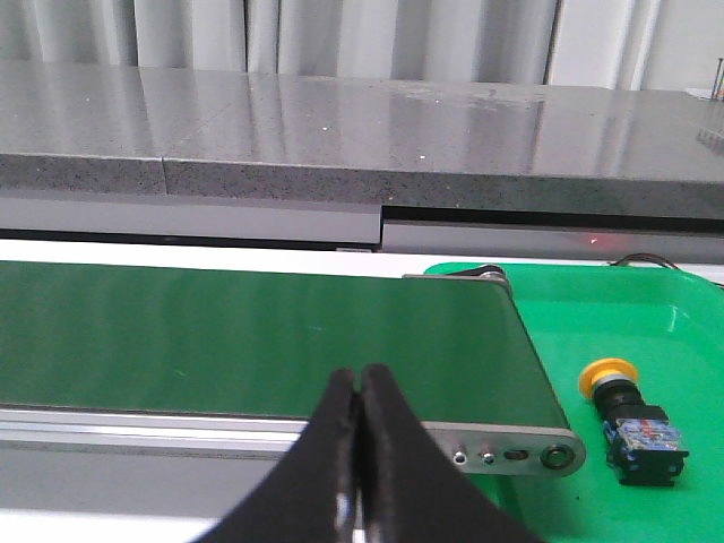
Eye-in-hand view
[request] At which pixel can you see a glossy green tray, and how far away, in millimeters?
[reply] (634, 328), 485 millimeters
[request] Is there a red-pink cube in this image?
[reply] No.
[request] Compute the depth of pixel (610, 427) in camera coordinates.
[reply] 343 millimeters.
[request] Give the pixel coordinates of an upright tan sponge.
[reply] The camera can't see the upright tan sponge from here.
